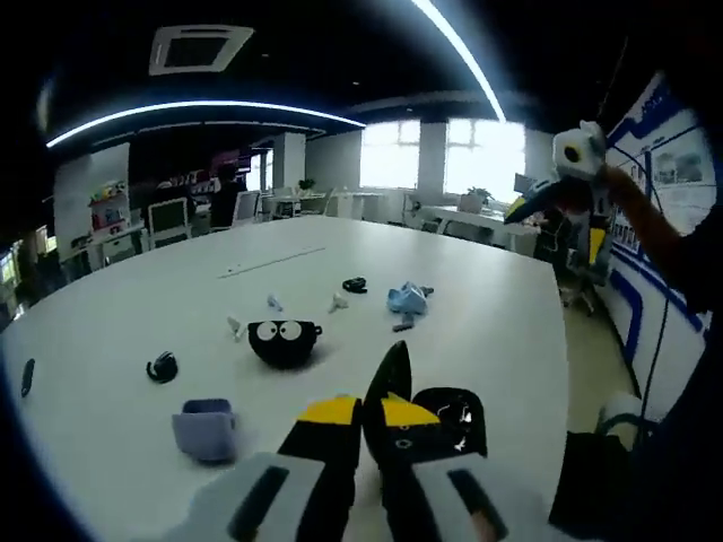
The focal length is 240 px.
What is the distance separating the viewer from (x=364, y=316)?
31.2 centimetres

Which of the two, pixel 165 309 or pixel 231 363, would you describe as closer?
pixel 231 363

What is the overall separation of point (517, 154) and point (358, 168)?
12.282 ft

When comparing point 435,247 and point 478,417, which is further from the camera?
point 435,247

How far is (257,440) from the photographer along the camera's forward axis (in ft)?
0.451

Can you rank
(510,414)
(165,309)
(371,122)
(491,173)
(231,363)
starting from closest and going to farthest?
(510,414) < (231,363) < (165,309) < (491,173) < (371,122)

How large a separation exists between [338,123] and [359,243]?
5.959 meters

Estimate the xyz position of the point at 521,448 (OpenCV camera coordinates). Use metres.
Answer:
(0.122, 0.129, 0.126)

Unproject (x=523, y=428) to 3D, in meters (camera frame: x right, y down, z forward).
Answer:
(0.133, 0.121, 0.143)

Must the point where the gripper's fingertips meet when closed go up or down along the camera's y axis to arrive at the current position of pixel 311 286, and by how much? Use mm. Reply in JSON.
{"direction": "up", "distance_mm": 50}

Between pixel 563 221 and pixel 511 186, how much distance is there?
154.5cm

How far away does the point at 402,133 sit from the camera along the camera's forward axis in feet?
14.897

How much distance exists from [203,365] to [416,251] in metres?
0.551

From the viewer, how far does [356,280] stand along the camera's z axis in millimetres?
400

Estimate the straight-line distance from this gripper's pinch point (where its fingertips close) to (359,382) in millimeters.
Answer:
90

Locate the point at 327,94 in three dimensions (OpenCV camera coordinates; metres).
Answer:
(-0.750, -3.569, 3.324)

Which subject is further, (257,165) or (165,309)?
(257,165)

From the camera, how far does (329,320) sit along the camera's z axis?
30.3 cm

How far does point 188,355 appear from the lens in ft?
0.685

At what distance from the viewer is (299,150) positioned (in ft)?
18.610

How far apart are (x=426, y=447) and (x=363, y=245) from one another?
2.010 feet

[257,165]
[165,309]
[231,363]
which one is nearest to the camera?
[231,363]

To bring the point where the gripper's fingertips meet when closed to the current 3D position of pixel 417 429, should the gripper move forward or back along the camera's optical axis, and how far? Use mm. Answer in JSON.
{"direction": "back", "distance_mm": 49}

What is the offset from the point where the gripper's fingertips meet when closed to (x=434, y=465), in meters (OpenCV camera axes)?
(0.022, 0.002, -0.071)

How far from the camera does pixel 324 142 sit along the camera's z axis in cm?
573.7

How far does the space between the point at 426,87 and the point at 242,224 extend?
362.7 centimetres

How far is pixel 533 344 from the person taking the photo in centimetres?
24.9
